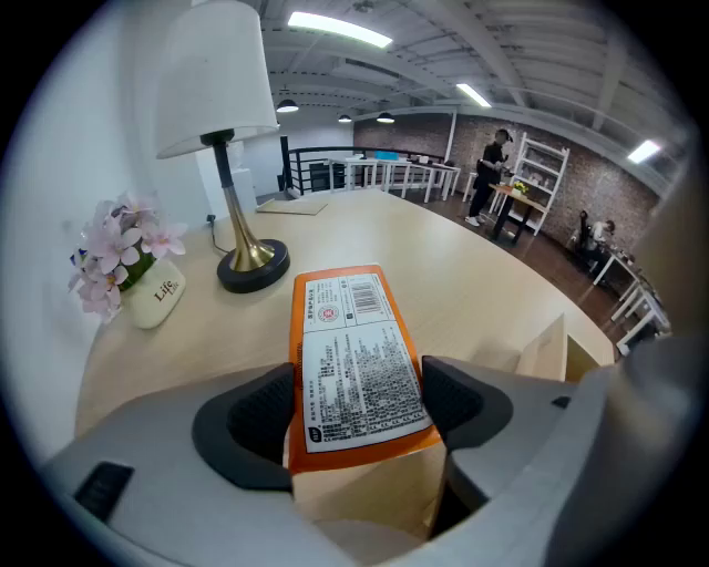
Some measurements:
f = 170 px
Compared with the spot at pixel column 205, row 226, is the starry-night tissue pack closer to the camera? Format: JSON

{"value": null}

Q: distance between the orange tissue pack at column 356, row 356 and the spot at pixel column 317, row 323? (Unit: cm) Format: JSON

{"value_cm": 3.4}

